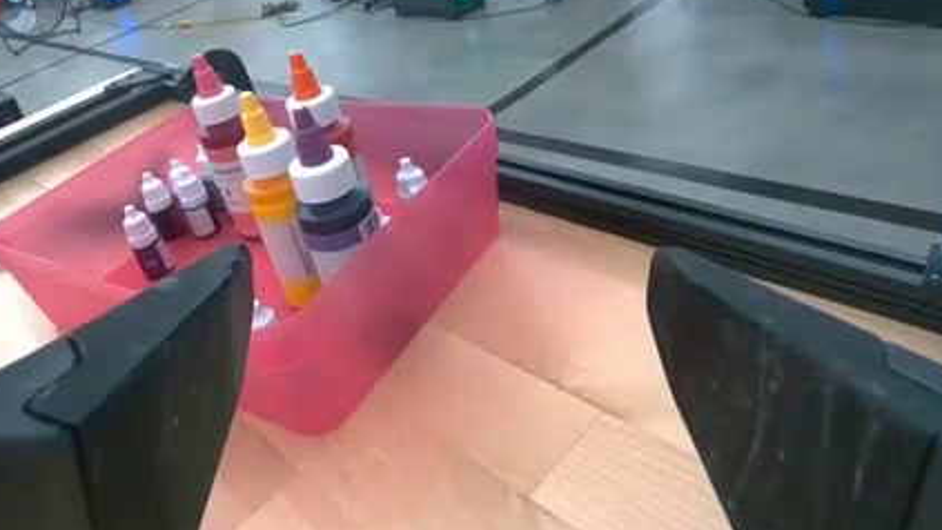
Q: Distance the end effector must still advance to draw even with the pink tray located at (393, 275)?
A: Roughly 185 mm.
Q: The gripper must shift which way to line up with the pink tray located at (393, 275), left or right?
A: Hmm, left.
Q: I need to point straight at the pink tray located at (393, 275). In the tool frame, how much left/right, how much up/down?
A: You'd move 11 mm left and 97 mm down.
